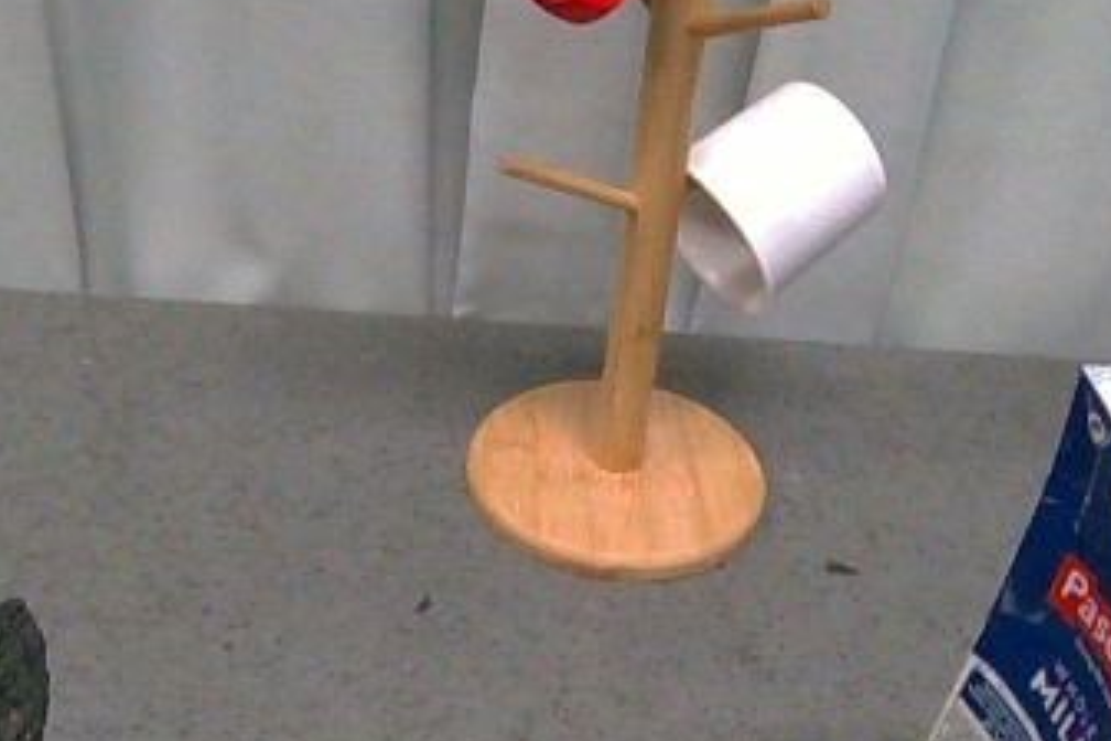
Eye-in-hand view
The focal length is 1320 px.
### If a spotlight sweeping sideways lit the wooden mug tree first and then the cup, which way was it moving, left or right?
right

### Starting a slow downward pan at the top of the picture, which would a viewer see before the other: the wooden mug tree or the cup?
the cup

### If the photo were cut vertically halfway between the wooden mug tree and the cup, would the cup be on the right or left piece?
right

